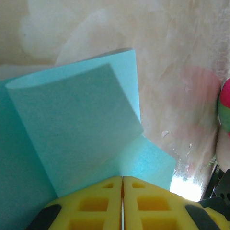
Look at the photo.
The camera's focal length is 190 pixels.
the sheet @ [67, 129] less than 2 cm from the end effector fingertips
nope
